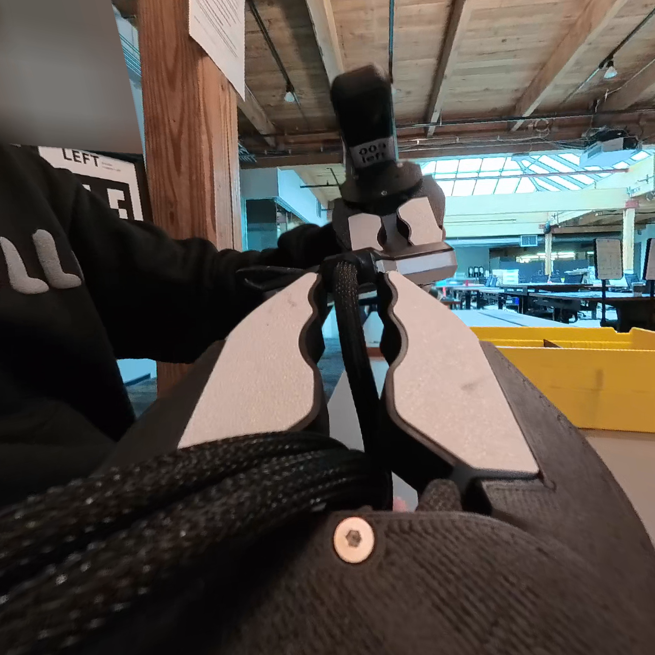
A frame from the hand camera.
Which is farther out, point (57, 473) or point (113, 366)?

Point (113, 366).

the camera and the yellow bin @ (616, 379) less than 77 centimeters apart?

Yes.

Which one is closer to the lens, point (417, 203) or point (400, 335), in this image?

Point (400, 335).

